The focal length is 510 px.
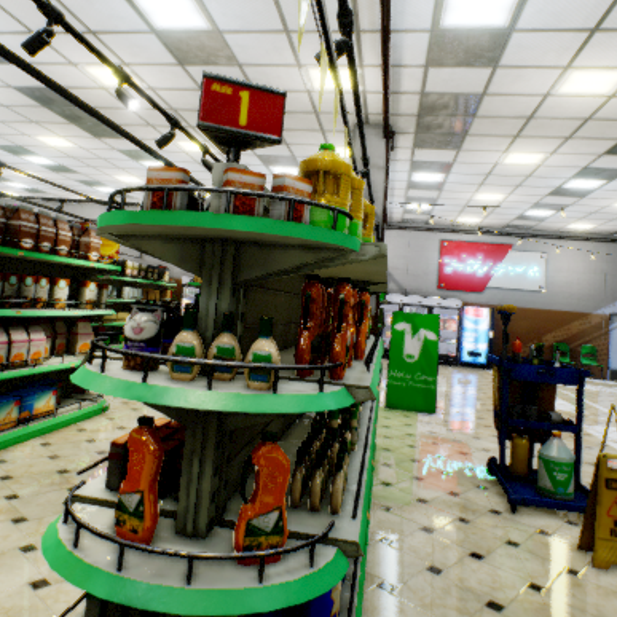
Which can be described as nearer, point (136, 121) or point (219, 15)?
point (219, 15)

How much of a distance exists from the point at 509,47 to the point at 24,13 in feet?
20.0

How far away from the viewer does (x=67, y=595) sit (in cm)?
288

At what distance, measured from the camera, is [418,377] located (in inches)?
355

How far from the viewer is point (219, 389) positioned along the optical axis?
5.68 ft

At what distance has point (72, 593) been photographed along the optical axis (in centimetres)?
289

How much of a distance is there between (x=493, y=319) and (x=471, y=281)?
1651 mm

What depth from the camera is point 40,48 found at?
3059 millimetres

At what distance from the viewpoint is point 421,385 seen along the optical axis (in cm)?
899

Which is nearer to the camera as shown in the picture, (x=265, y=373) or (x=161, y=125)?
(x=265, y=373)

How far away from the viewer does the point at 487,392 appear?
12058 mm

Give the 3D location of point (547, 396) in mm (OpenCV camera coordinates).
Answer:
(2603, 918, 5741)

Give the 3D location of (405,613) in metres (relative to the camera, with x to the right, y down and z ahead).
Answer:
(0.53, 1.66, 3.04)

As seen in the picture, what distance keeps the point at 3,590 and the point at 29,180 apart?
677 inches

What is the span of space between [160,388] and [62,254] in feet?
15.2

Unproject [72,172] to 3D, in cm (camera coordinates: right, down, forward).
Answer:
(-723, -420, 1512)

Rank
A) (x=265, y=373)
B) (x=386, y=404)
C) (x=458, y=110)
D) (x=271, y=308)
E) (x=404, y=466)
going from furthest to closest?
(x=386, y=404) > (x=458, y=110) > (x=404, y=466) > (x=271, y=308) > (x=265, y=373)

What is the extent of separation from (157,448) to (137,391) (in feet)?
1.00

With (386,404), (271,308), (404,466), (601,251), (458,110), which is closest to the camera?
(271,308)

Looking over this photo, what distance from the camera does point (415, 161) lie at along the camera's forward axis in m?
11.1

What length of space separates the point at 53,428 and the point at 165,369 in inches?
176

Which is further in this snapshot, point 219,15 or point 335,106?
point 219,15

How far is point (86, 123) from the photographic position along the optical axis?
1027cm
